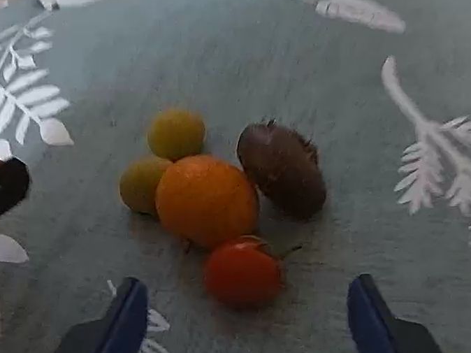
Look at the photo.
Which way, right or left in the image, would the orange at (207,200) be shoved if the brown fruit at (280,162) were pushed straight into it?
Answer:
left
Should I advise someone starting from the brown fruit at (280,162) to search to the right in the image for the orange at (207,200)?
Answer:
no
